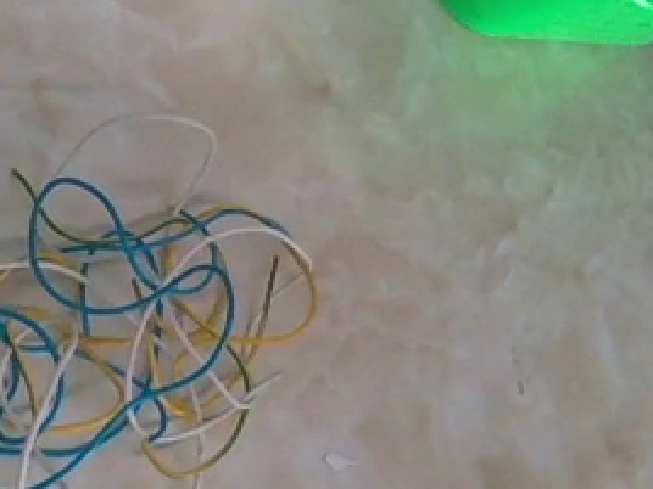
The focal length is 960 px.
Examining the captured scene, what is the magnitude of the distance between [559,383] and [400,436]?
10.7 cm

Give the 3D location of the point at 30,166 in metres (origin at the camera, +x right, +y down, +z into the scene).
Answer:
(-0.096, -0.025, 0.302)

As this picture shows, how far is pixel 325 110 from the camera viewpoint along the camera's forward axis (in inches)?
15.87

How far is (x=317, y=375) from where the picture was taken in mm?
356

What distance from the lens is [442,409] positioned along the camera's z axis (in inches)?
15.48

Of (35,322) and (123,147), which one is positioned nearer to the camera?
(35,322)

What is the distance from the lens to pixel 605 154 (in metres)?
0.541

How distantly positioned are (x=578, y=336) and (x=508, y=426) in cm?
7.6

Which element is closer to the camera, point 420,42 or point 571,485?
point 571,485

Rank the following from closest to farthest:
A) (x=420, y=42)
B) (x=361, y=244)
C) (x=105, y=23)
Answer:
(x=105, y=23)
(x=361, y=244)
(x=420, y=42)

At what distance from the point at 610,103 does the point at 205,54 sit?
0.936 feet

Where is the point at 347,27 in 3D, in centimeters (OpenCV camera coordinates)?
(0.9, -9.8, 43.0)

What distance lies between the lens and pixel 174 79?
35.4cm

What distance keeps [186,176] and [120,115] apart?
0.107 ft

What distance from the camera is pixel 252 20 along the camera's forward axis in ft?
1.284

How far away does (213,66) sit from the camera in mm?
369

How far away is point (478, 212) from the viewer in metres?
0.450
